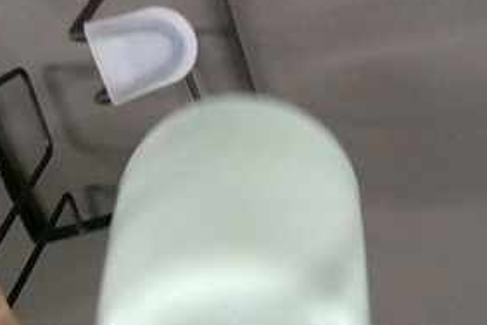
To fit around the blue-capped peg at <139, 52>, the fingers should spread 1.0 in.
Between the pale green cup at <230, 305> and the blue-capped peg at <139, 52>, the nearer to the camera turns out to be the pale green cup.
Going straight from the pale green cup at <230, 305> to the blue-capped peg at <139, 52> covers 2.8 in.
